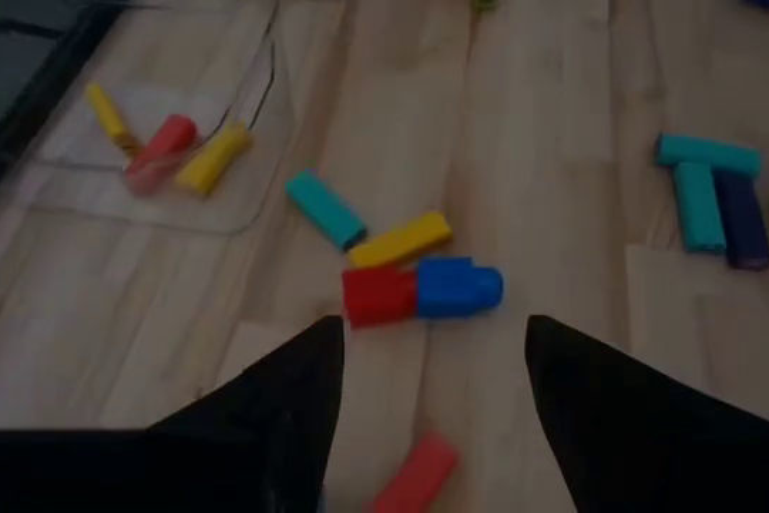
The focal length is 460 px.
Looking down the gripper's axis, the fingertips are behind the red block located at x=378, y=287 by 185 millimeters.
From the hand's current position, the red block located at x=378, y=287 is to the left.
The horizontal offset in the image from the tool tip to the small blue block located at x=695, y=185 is 218 millimeters to the right.
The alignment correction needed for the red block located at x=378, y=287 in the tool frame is 25 millimeters to the left and 66 millimeters down.
